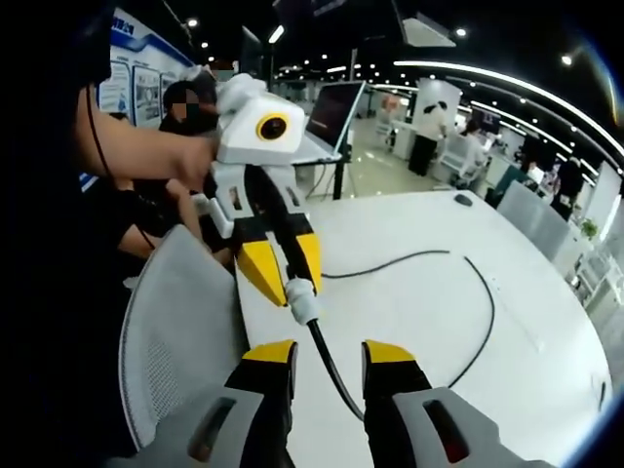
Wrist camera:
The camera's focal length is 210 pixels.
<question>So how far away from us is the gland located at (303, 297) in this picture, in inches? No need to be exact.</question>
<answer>Around 5 in.</answer>
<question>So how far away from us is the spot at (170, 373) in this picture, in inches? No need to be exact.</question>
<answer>Around 6 in.</answer>
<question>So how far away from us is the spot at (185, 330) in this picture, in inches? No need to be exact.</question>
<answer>Around 9 in.</answer>
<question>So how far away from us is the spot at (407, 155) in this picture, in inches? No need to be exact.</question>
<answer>Around 140 in.</answer>
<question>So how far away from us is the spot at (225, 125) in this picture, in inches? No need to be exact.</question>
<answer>Around 5 in.</answer>
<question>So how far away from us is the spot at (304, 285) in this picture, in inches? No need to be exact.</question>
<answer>Around 6 in.</answer>
